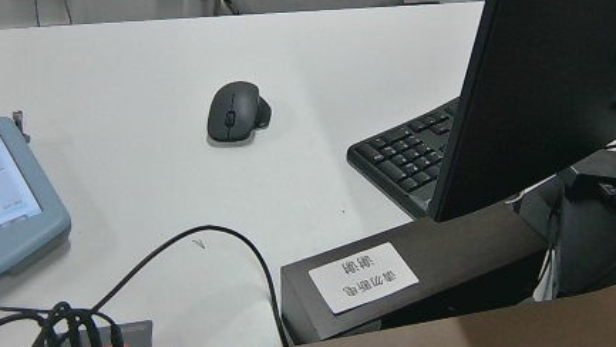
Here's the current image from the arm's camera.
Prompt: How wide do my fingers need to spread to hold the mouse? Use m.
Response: That'd be about 0.077m.

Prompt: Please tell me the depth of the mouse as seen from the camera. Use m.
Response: Close to 0.794m.

